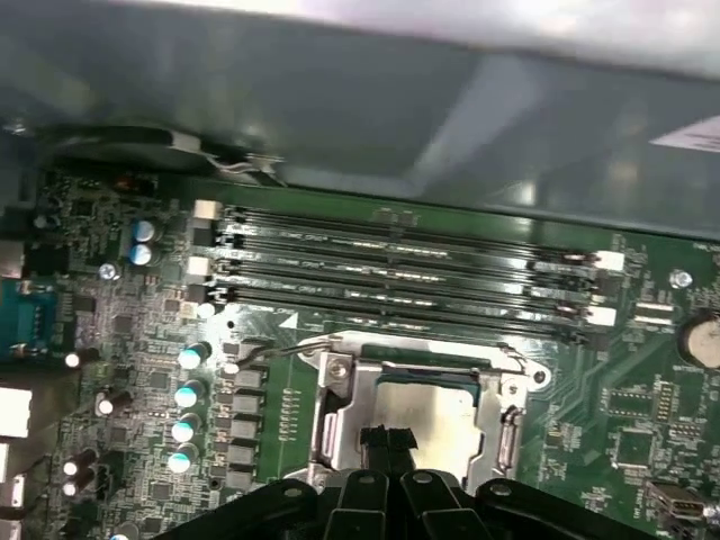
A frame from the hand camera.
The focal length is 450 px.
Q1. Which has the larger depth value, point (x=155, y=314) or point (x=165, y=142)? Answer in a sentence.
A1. Point (x=155, y=314) is deeper.

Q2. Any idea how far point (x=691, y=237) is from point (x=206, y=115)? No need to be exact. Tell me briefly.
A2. Around 189 millimeters.

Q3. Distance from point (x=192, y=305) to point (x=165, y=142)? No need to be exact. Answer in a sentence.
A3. That's roughly 73 millimeters.

